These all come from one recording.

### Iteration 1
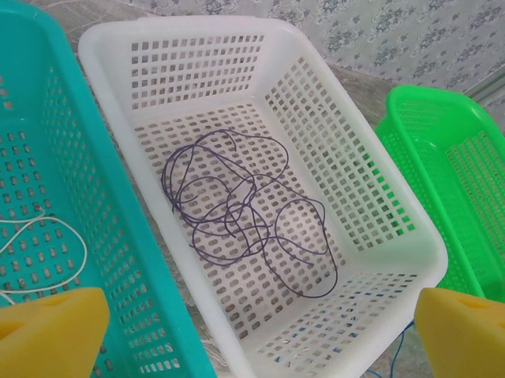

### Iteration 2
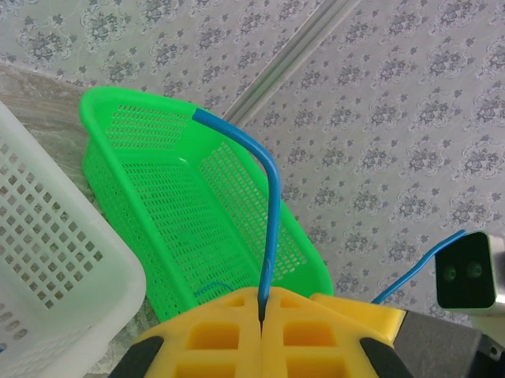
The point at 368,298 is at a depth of 61 cm.
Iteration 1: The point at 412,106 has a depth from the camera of 49 cm.
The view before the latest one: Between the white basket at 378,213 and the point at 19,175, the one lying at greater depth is the white basket at 378,213.
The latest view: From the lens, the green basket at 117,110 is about 39 cm away.
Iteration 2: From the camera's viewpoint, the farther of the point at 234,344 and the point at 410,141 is the point at 410,141.
